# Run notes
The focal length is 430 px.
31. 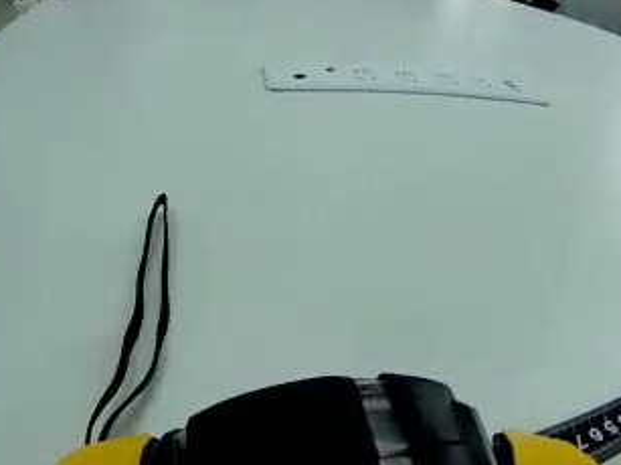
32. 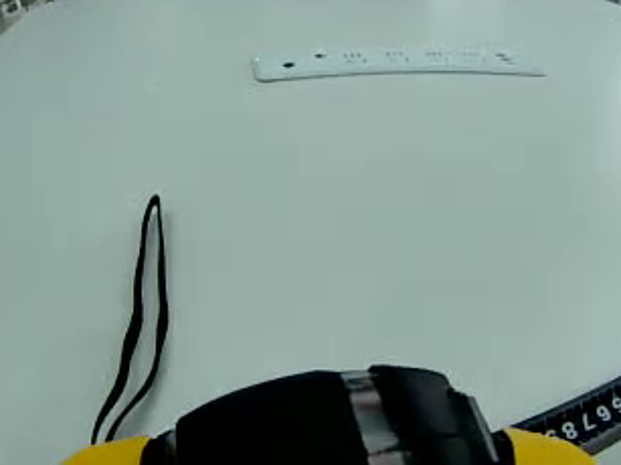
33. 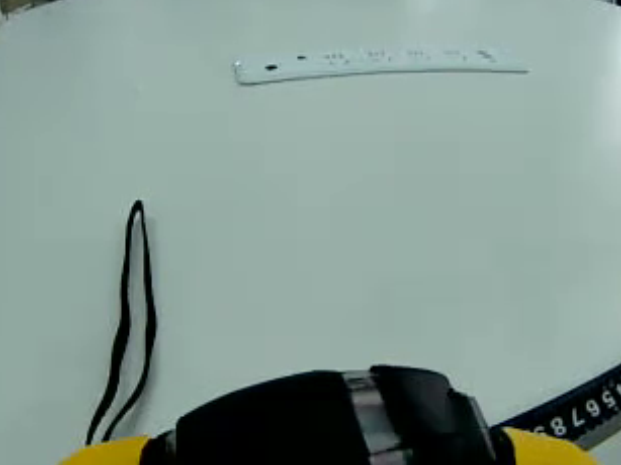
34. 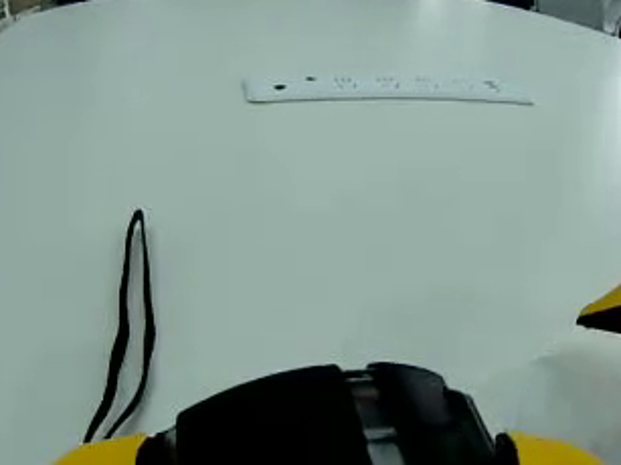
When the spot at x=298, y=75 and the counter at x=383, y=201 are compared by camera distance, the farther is the spot at x=298, y=75.
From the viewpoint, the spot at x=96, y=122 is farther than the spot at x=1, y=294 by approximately 13.0 centimetres.
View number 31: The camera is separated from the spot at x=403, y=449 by 6.7 centimetres.
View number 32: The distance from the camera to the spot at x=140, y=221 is 22.3 centimetres.
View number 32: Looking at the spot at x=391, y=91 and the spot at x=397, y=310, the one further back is the spot at x=391, y=91.
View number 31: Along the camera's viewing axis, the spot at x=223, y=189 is 24.5 centimetres out.
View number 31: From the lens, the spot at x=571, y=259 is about 22.3 centimetres away.
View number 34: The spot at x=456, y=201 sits 25.8 centimetres from the camera.
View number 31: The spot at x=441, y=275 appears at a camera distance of 20.8 centimetres.
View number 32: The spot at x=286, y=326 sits 17.8 centimetres from the camera.
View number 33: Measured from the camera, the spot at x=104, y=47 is 42.5 centimetres away.
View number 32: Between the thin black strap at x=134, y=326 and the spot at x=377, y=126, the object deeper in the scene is the spot at x=377, y=126.
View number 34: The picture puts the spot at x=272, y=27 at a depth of 51.8 centimetres.
